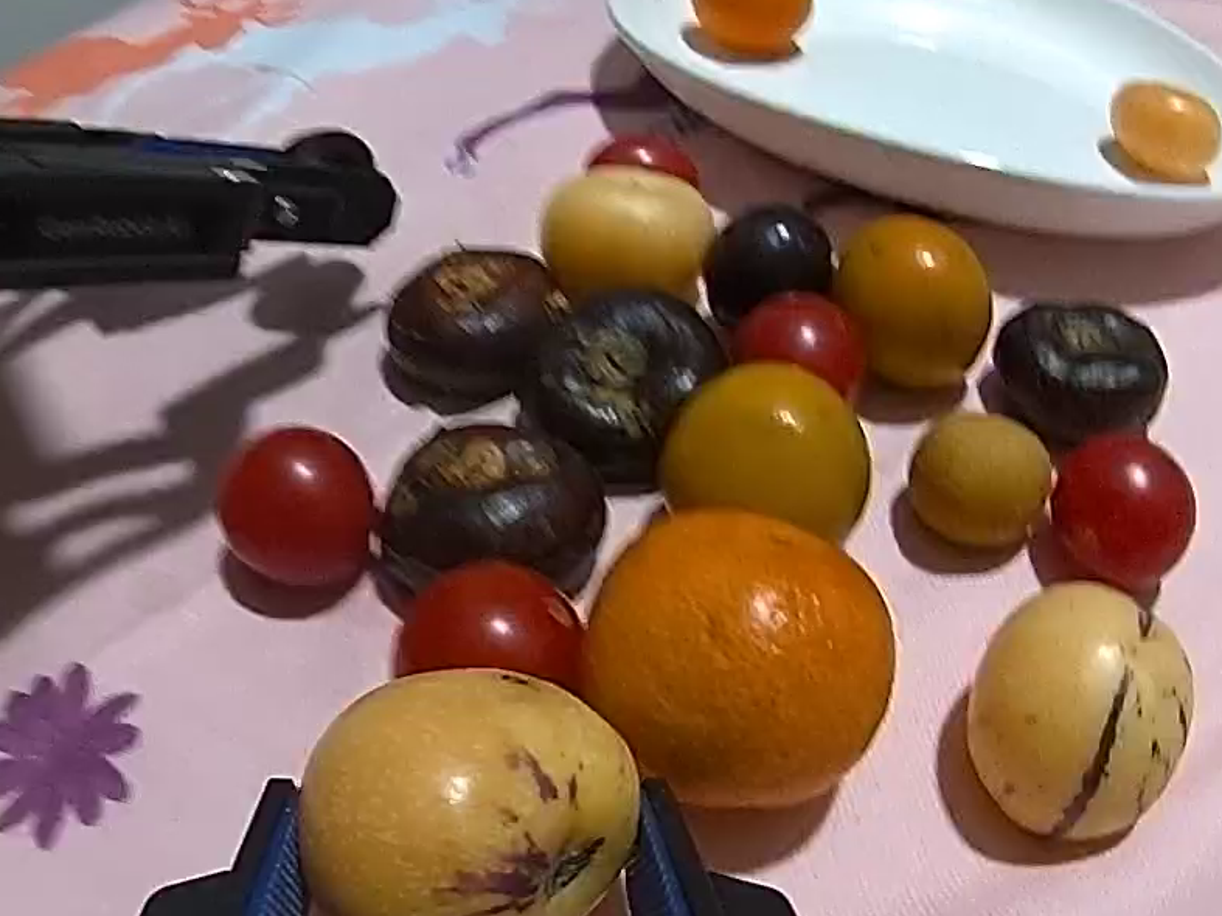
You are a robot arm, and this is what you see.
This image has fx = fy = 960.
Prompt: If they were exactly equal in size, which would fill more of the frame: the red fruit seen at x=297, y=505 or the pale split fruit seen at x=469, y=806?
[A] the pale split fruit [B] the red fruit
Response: A

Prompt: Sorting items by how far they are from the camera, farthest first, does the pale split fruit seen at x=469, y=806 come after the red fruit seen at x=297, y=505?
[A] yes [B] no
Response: A

